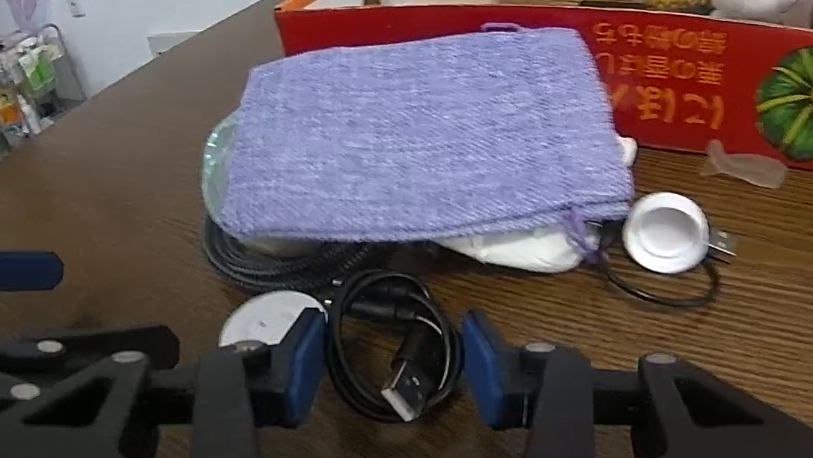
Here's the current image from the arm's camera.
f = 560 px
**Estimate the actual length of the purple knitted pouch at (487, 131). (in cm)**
14.1cm.

